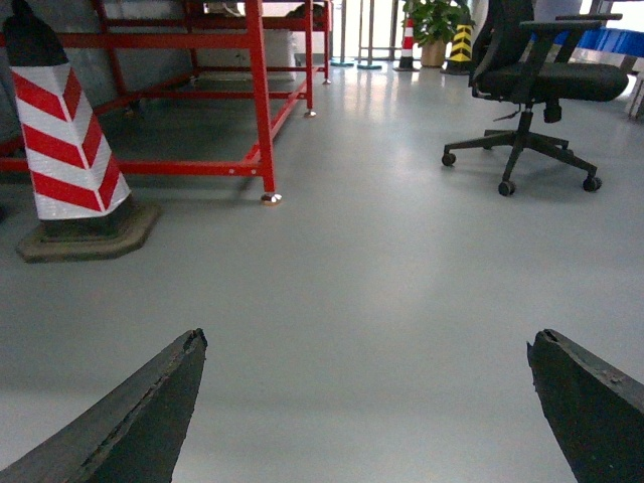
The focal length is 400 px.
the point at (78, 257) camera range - 119 centimetres
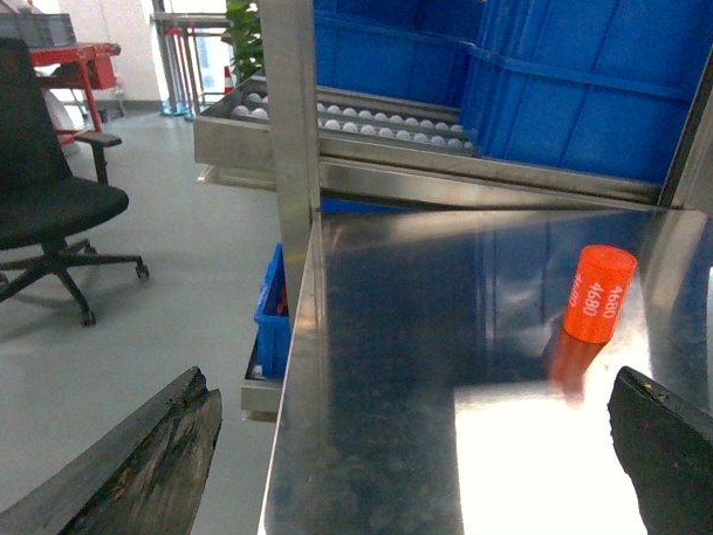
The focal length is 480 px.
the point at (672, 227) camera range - 69 centimetres
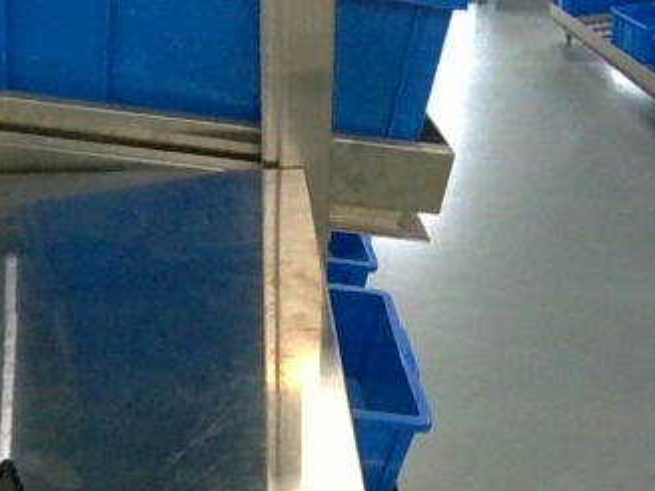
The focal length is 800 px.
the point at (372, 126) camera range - 84 centimetres
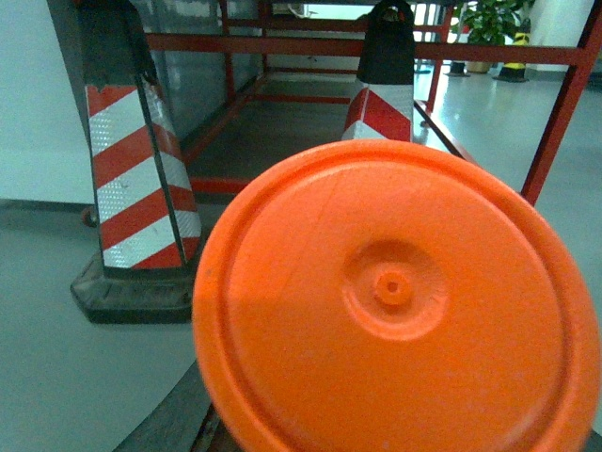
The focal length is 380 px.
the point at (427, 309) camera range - 7 centimetres
